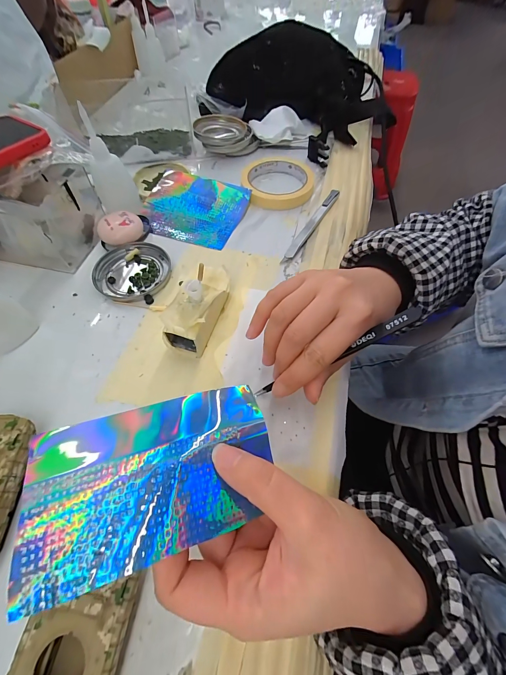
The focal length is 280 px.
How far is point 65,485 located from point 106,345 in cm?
14.9

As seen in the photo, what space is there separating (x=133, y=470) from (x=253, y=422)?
0.229ft

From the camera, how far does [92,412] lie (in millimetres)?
227

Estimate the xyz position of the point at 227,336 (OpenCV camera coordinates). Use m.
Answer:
(-0.024, -0.001, 0.265)

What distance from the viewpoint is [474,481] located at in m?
0.197

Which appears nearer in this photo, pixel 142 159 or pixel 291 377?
pixel 291 377

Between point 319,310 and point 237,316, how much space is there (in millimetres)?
105

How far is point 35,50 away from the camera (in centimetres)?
35.8

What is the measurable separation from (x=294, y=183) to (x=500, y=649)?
0.477 metres

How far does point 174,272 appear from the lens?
0.302 metres

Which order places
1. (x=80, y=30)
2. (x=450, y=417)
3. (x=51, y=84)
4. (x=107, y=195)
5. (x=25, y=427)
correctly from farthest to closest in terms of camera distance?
(x=80, y=30) → (x=51, y=84) → (x=107, y=195) → (x=450, y=417) → (x=25, y=427)

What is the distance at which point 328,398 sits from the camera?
233 millimetres

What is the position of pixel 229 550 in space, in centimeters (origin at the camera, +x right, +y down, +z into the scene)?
(-1.2, 11.2, 14.7)

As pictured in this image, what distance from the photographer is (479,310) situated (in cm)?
22.9

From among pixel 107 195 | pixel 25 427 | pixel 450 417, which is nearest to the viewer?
pixel 25 427

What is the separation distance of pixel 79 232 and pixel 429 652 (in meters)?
0.412

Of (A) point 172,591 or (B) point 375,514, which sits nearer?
(A) point 172,591

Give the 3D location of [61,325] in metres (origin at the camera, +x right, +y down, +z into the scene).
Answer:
(-0.186, -0.012, 0.273)

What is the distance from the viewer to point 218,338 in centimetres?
26.4

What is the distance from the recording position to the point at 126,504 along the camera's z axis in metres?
0.133

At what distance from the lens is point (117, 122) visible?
1.601ft

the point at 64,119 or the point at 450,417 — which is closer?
the point at 450,417

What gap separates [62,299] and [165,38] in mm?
767
